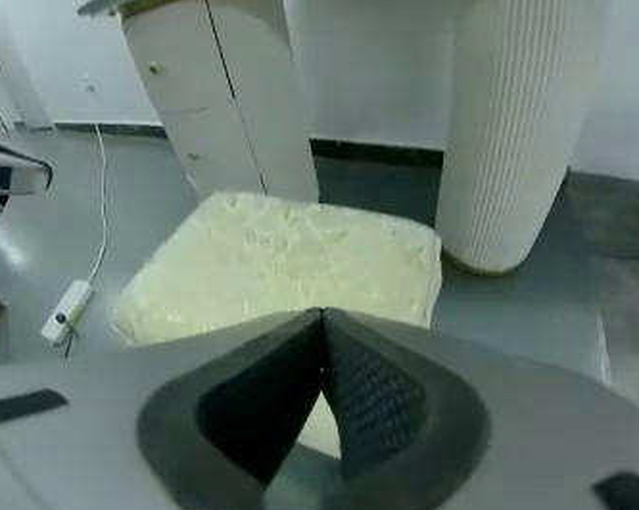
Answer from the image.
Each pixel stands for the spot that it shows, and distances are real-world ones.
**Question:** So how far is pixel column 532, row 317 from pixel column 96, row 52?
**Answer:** Around 232.1 cm

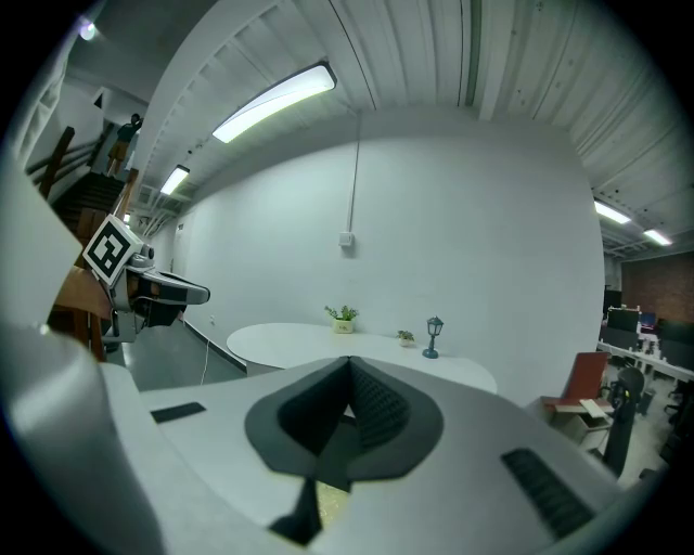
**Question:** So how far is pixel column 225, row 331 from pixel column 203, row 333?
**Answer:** Around 69.0 cm

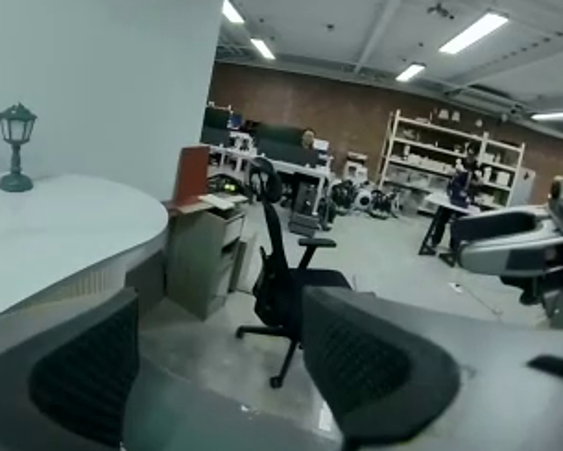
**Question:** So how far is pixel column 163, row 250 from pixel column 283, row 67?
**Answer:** Around 416.8 cm

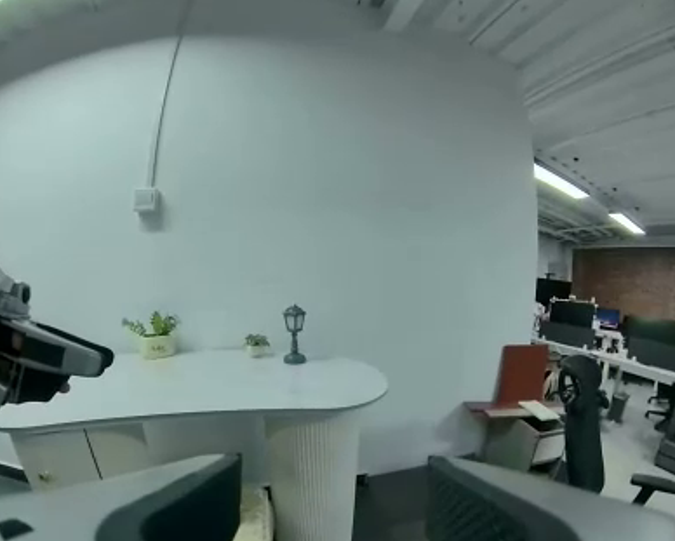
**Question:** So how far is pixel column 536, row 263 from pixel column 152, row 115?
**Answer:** Around 212.9 cm

